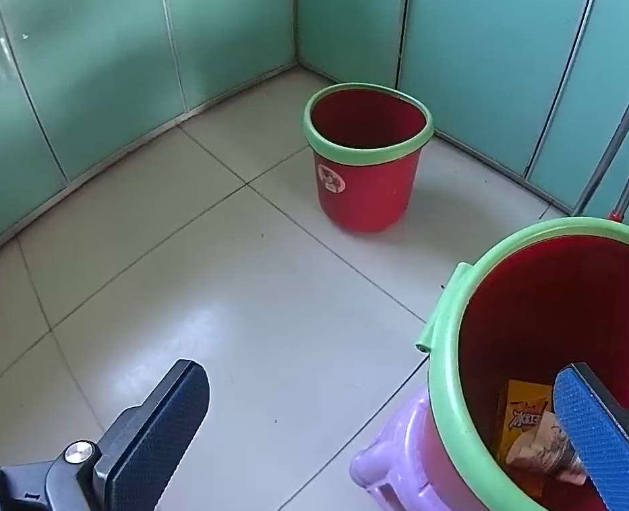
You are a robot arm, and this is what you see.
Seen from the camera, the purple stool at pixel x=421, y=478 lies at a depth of 15.2 inches.
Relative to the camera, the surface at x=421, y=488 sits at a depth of 15.1 inches.
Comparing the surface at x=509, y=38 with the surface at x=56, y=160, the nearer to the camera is the surface at x=509, y=38.
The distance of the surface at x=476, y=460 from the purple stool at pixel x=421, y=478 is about 9.9 inches.
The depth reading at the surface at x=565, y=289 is 12.2 inches.
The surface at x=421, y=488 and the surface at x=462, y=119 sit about 33.8 inches from each other.
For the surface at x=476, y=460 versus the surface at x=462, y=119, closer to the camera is the surface at x=476, y=460.
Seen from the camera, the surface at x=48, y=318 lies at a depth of 31.0 inches.
